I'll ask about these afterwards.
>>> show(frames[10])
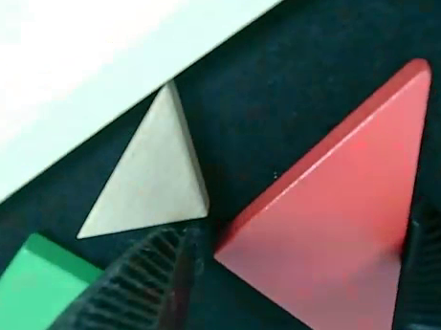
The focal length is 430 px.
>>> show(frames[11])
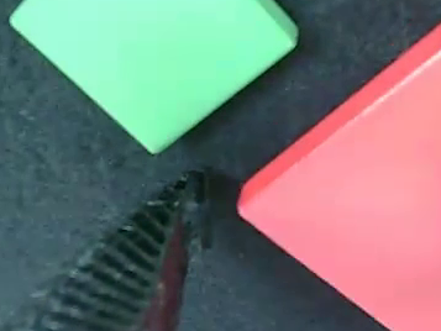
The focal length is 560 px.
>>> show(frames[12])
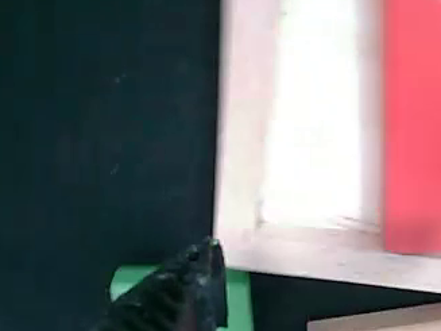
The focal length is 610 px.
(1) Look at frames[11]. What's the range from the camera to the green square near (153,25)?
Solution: About 0.093 metres.
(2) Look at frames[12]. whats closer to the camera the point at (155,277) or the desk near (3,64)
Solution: The point at (155,277).
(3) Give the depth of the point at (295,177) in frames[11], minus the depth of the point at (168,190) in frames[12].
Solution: -0.041 metres.
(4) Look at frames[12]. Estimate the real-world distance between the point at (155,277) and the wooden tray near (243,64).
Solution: About 0.050 metres.
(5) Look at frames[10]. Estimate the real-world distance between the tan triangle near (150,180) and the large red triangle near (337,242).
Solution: About 0.049 metres.
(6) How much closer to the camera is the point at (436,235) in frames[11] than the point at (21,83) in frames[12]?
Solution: 0.029 metres.
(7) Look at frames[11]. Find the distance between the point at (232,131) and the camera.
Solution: About 0.115 metres.
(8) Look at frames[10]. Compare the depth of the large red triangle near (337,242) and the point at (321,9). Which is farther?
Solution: The large red triangle near (337,242).
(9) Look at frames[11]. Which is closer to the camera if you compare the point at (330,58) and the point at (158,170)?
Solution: The point at (330,58).
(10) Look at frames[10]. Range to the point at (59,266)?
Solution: About 0.122 metres.
